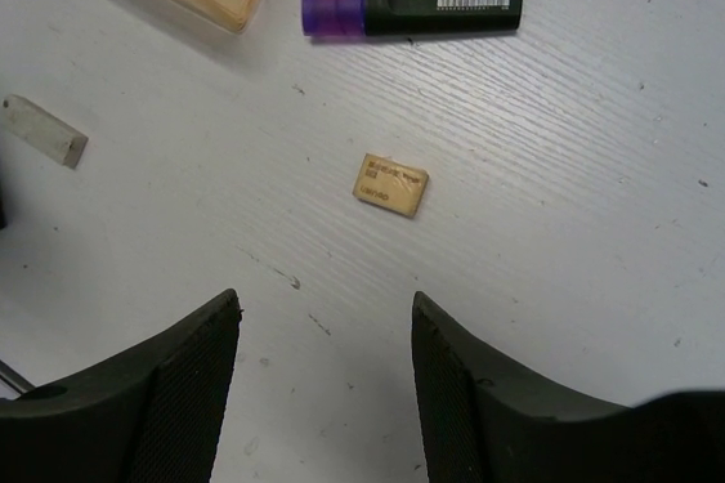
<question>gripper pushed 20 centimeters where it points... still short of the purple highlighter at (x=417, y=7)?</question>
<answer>No.</answer>
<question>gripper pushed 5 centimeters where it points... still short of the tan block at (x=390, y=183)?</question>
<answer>Yes.</answer>
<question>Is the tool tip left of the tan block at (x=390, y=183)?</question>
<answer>Yes.</answer>
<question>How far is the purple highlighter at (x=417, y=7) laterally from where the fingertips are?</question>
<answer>It's 3.9 centimeters right.</answer>
